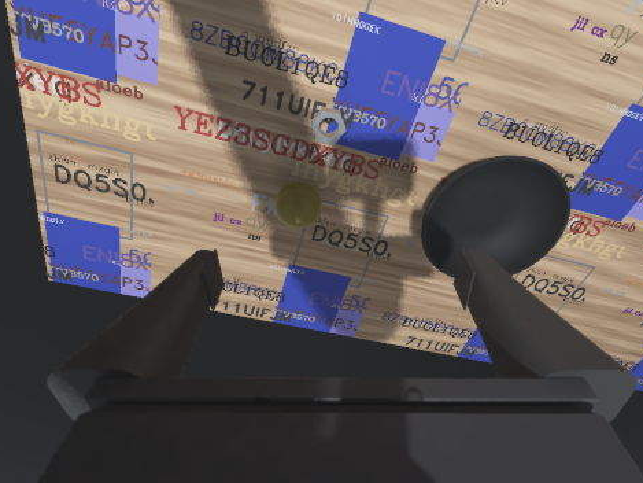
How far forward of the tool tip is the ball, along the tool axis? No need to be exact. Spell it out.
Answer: Fifteen centimetres
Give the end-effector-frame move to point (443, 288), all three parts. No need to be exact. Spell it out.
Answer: Twelve centimetres to the right / nineteen centimetres down / twenty centimetres forward
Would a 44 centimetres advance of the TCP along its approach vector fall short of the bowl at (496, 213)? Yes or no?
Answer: No
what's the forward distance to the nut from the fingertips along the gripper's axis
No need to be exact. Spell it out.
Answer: Eighteen centimetres
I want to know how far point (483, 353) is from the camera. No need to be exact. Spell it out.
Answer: Forty-six centimetres
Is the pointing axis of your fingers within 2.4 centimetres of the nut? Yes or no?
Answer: Yes
